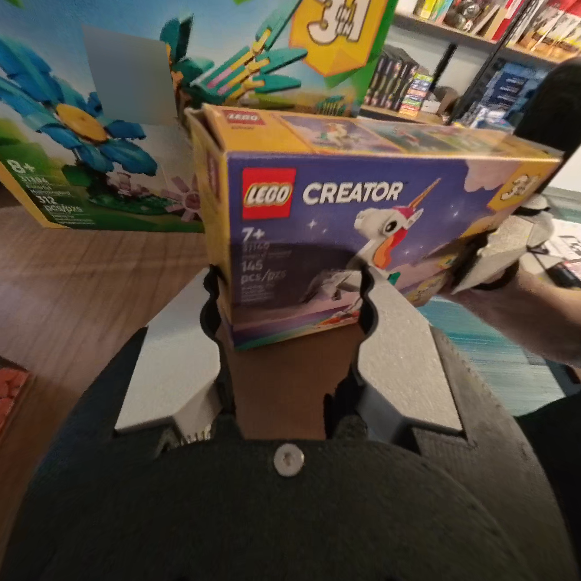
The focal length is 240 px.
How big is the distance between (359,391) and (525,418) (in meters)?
0.390

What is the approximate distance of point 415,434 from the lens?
57 millimetres

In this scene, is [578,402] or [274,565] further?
[578,402]

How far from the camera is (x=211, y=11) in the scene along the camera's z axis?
121mm

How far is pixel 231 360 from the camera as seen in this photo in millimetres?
192

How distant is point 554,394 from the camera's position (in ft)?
5.234

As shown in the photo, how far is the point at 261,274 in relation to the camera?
0.382ft

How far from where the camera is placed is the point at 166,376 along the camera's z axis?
7.0 cm

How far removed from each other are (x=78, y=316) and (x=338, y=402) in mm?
210

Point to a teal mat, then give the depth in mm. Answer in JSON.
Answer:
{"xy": [487, 352], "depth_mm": 1717}

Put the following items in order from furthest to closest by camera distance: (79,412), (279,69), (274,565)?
(279,69), (79,412), (274,565)

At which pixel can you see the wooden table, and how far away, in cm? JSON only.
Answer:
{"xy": [78, 283], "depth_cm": 20.3}

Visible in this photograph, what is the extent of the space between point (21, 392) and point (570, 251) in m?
2.023

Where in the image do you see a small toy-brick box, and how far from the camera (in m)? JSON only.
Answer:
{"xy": [346, 204], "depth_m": 0.102}

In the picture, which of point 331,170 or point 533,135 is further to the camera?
point 533,135

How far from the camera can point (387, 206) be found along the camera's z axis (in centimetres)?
11.1

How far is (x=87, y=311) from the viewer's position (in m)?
0.191

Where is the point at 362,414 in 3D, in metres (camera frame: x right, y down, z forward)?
(0.021, 0.037, 0.072)

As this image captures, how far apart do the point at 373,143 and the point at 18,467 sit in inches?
9.84

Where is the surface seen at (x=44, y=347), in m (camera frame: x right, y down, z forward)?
(-0.174, 0.040, 0.172)
